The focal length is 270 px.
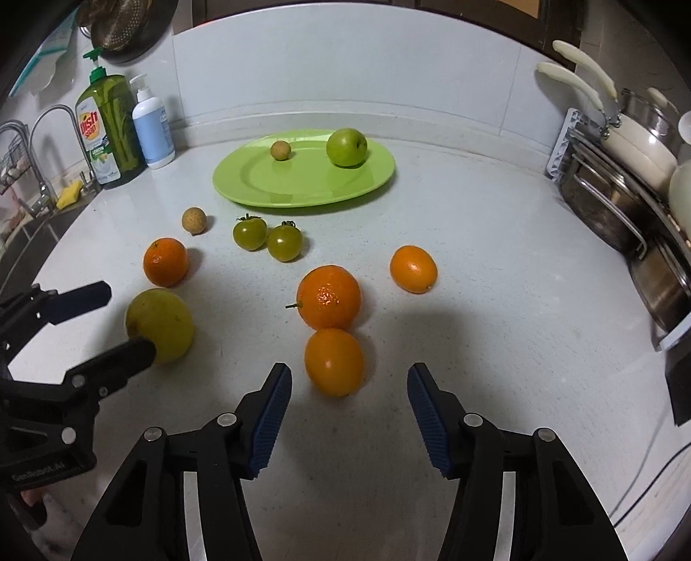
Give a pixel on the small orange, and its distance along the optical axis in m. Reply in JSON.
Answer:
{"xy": [334, 361], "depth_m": 0.131}

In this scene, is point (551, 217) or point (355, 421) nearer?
point (355, 421)

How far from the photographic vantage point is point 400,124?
37.0cm

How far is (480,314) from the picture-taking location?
18.7 centimetres

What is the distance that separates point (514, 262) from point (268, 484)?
0.892ft

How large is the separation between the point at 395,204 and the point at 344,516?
27.1cm

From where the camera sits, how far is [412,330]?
0.177 meters

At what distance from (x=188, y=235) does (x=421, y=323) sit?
232mm

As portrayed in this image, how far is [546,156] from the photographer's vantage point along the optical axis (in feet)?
1.197

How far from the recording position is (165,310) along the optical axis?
0.425ft

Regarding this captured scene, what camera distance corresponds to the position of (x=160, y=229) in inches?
9.29

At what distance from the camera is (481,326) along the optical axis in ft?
0.591

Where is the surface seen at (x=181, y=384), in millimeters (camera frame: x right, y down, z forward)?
(-110, 58, 143)

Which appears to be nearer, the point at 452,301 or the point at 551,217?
the point at 452,301

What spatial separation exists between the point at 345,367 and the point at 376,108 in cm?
41.8

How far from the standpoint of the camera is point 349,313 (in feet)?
0.495

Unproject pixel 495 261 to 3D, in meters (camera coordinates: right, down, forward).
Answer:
(0.138, -0.034, 0.224)
